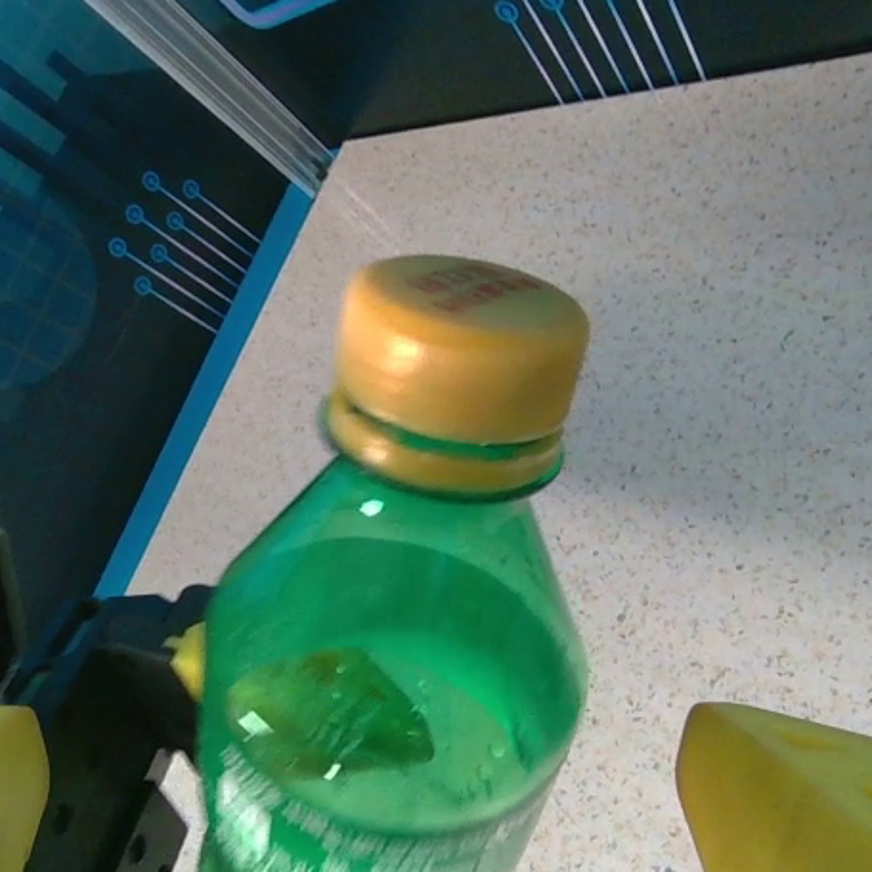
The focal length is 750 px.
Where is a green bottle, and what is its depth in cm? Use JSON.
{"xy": [394, 697], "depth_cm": 9.7}
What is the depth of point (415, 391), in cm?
8.4
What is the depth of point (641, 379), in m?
0.433
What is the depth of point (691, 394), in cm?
40.9
